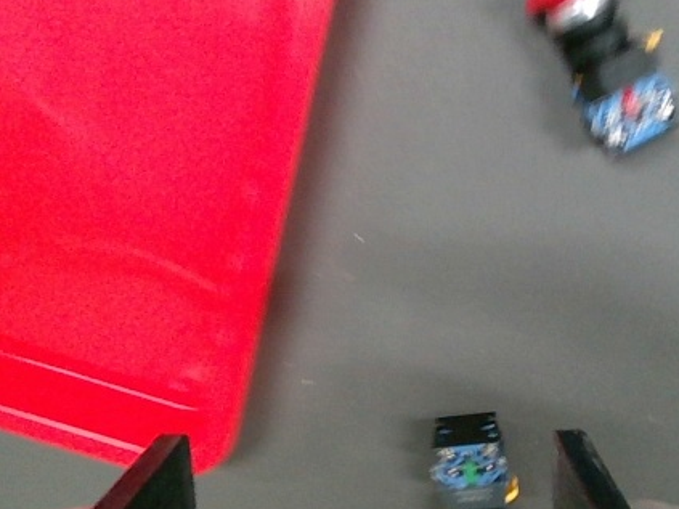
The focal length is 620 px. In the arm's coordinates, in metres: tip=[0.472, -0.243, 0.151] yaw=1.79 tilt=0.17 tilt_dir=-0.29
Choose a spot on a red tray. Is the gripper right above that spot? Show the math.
Red tray: pixel (114, 7)
Going straight down, the gripper lands at: (419, 286)
Error right in the picture ≈ -0.142 m
Error up in the picture ≈ 0.139 m
Picture right, in the arm's axes = (cos(yaw), sin(yaw)) = (cos(1.79), sin(1.79)) = (-0.217, 0.976)
Picture up, in the arm's axes = (-sin(yaw), cos(yaw)) = (-0.976, -0.217)
Move = error right × picture right + error up × picture up = -0.142 × (-0.217, 0.976) + 0.139 × (-0.976, -0.217) = (-0.105, -0.169) m
Target = tip + move = (0.472, -0.243) + (-0.105, -0.169) = (0.367, -0.412) m
Distance to move = √((-0.105)² + (-0.169)²) = 0.199 m
Lined up (within 0.02 m)? 0.199 ≥ 0.02, so no
